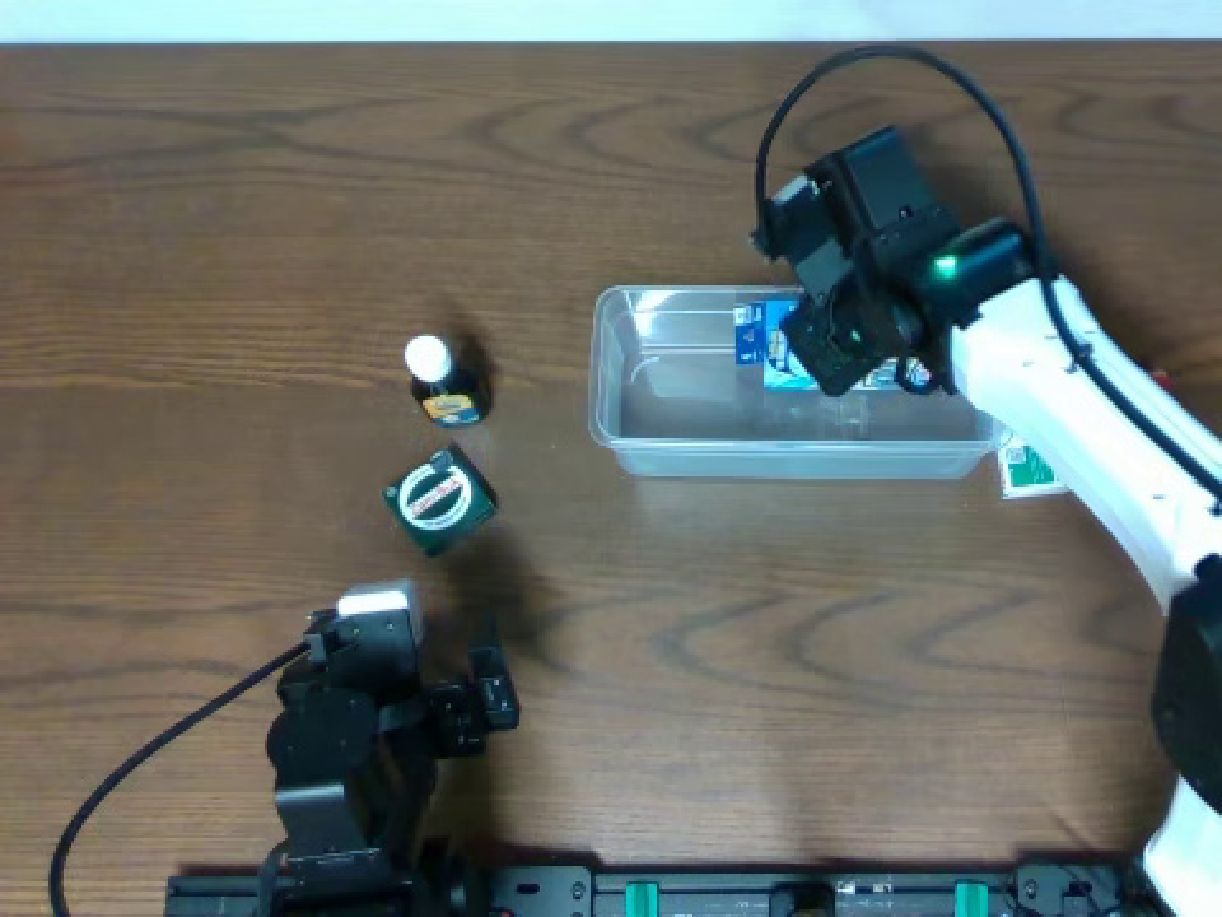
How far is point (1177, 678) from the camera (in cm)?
48.3
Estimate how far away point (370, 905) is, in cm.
60.2
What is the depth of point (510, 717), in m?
0.757
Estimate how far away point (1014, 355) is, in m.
0.550
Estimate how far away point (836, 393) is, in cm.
76.4
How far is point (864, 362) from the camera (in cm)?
76.8
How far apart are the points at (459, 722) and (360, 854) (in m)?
0.134
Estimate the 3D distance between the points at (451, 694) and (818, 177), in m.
0.379
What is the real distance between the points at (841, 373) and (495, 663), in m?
0.290
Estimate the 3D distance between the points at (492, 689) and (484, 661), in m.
0.020
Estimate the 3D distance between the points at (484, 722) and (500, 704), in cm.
2.1
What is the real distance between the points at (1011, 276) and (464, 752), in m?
0.450
